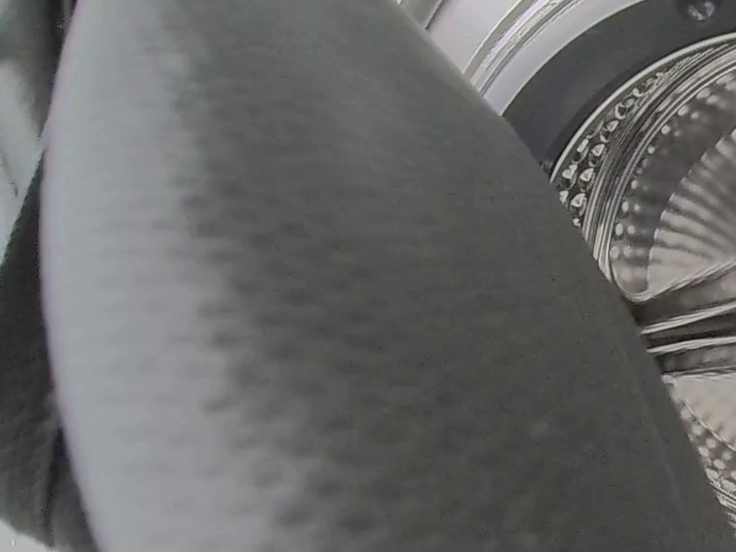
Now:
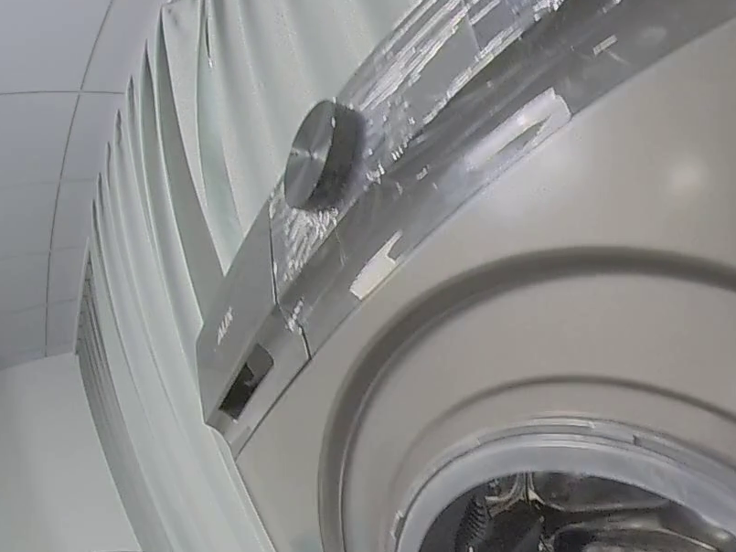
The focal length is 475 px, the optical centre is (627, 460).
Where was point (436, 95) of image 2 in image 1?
out of view
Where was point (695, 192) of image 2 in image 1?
out of view
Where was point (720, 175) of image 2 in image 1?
out of view
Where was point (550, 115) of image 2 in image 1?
out of view
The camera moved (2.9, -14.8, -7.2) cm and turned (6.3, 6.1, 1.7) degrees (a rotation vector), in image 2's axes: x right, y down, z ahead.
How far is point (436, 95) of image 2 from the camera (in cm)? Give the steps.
Same point in image 1: out of view, so can't triangulate
Depth ≈ 16.0 cm
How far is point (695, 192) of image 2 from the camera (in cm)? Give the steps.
Same point in image 1: out of view, so can't triangulate
Depth ≈ 14.6 cm
